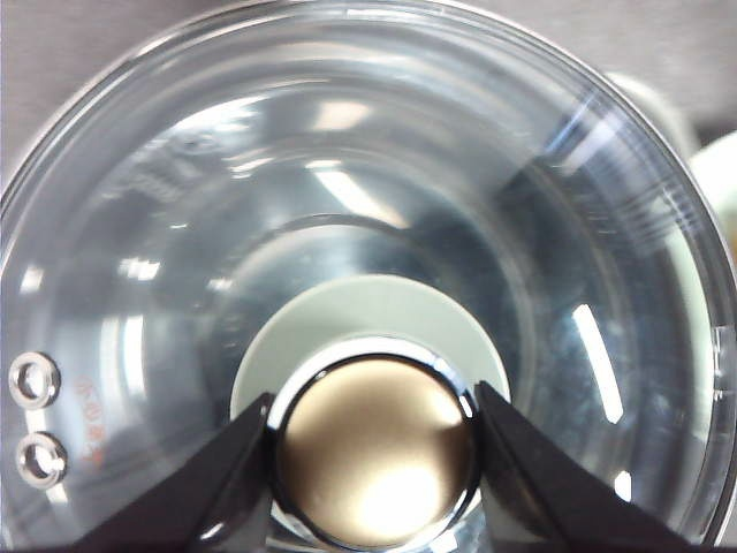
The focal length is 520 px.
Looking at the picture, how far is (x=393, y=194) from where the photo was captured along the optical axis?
259 mm

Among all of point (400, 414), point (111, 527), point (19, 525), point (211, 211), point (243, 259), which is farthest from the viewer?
point (243, 259)

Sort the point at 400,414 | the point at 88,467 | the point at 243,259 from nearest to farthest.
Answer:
the point at 400,414 < the point at 88,467 < the point at 243,259

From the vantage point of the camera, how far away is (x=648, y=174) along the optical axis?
6.96 inches

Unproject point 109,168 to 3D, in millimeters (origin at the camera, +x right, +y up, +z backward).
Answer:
(-91, 36, -175)

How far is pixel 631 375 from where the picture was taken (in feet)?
0.67

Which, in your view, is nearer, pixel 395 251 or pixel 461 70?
pixel 461 70

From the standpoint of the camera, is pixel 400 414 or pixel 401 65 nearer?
pixel 400 414

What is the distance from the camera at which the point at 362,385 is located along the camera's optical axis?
0.346ft

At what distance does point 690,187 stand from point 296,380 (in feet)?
0.48

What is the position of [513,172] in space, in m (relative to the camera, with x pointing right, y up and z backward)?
(0.053, 0.042, -0.214)

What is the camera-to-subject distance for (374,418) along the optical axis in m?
0.10

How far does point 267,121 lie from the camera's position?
0.20 meters

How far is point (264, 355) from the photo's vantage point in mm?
131

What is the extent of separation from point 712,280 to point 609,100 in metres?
0.07

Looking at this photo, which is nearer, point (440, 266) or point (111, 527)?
point (111, 527)

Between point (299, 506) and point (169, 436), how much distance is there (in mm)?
178

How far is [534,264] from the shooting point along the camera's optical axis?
0.25 meters

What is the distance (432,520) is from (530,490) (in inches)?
0.60

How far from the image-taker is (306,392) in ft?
0.35

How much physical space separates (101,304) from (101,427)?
46 mm

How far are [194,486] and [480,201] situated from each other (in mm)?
197

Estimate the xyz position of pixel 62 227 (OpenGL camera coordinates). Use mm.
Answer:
(-104, 16, -171)
